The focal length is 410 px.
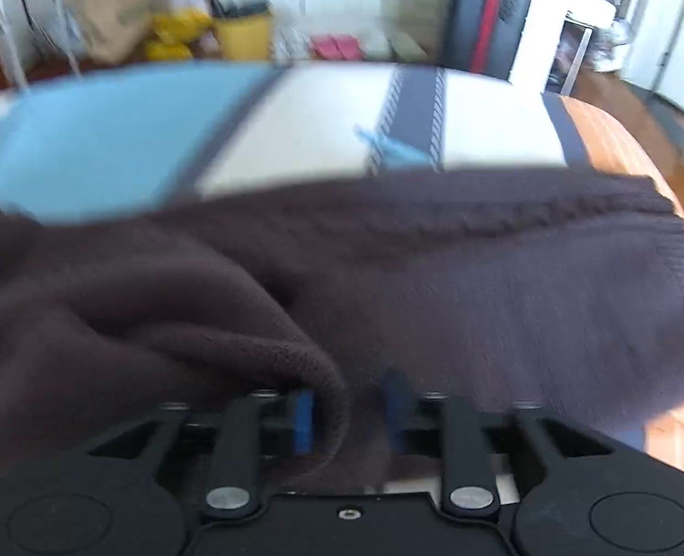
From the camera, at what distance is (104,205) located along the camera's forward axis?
1.001ft

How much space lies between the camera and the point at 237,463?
0.067 meters

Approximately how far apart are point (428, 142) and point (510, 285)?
0.613ft

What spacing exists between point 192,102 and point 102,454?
42.8cm

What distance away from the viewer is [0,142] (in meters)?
0.402

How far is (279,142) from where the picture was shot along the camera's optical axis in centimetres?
34.8

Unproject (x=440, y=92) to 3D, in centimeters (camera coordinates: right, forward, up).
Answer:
(10.4, 40.5, 19.7)

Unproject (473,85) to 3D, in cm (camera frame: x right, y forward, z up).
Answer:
(14.9, 42.3, 22.1)

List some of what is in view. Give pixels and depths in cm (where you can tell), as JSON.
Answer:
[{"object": "sweater", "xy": [266, 345]}, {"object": "dark suitcase", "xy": [487, 18], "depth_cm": 85.9}, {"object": "yellow bin", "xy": [243, 34], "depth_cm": 124.8}]

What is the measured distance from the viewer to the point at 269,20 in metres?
1.271

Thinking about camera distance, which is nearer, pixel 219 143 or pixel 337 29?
pixel 219 143

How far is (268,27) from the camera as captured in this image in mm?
1285

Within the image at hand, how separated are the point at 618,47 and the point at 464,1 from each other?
1795mm

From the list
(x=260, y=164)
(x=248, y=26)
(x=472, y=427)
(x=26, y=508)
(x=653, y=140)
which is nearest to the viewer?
(x=26, y=508)

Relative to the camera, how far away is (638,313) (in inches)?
7.90

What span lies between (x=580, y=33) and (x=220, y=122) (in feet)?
4.725

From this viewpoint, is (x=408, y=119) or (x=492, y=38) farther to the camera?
(x=492, y=38)

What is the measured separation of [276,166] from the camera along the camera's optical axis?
1.064 feet
